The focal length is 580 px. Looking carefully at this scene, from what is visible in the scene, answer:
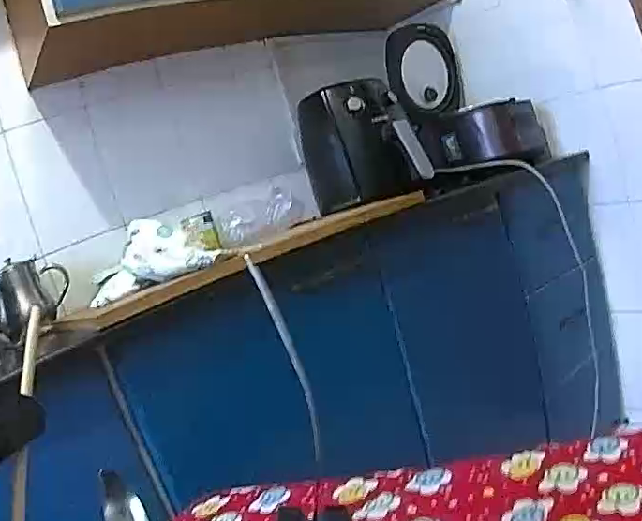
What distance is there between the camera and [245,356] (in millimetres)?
808

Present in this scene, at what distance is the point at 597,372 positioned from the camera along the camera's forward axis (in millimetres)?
1379

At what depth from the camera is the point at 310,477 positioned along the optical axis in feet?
2.780

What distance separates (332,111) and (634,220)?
802mm

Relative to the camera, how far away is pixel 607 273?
1.419 meters

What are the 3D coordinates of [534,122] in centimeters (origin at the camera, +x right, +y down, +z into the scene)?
(53.5, -36.9, 136.8)

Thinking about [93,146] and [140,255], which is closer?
[140,255]

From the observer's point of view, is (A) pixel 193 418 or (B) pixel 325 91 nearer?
(A) pixel 193 418

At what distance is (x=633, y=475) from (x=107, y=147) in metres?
1.194

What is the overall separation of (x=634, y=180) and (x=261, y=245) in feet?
3.297

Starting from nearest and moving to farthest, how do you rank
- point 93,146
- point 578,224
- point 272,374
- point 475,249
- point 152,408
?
point 152,408, point 272,374, point 475,249, point 93,146, point 578,224

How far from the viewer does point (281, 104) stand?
1.490m

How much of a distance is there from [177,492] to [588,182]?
1.245 metres

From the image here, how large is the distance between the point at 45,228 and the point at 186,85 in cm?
48.8

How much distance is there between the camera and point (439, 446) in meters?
1.019

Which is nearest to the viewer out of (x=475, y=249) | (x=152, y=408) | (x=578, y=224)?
(x=152, y=408)

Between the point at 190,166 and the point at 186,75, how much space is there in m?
0.239

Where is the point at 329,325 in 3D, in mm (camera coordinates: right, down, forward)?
(13, 102, 898)

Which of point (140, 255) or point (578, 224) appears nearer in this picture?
point (140, 255)

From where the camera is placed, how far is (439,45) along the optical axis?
1529mm

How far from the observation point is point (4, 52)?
1.109 m

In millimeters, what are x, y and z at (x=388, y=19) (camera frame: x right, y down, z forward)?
(199, -728, 1605)

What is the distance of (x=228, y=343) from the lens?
0.795m
